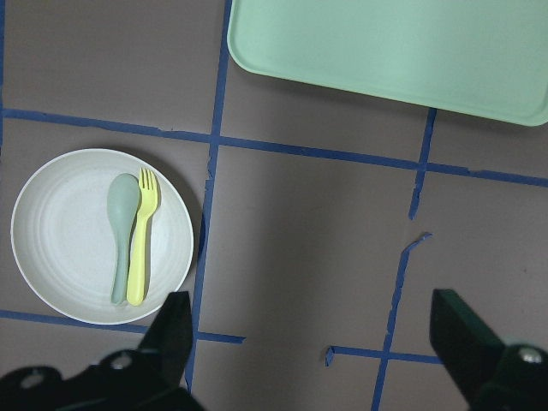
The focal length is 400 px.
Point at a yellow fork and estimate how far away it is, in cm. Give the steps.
Pixel: (147, 179)
Endpoints: (135, 305), (150, 171)
Apparent size = √((150 - 135)² + (305 - 171)²) = 135 px
Real size ≈ 15.6 cm
Distance from the camera = focal length · real size / apparent size = 400 · 15.6 / 135 = 46.2 cm
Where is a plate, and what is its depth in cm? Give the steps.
Pixel: (63, 247)
Endpoints: (39, 297), (162, 175)
Apparent size = √((162 - 39)² + (297 - 175)²) = 173 px
Real size ≈ 20.2 cm
Distance from the camera = focal length · real size / apparent size = 400 · 20.2 / 173 = 46.7 cm
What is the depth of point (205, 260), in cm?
47.4
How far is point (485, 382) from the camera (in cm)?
10.3
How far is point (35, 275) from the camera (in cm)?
45.9
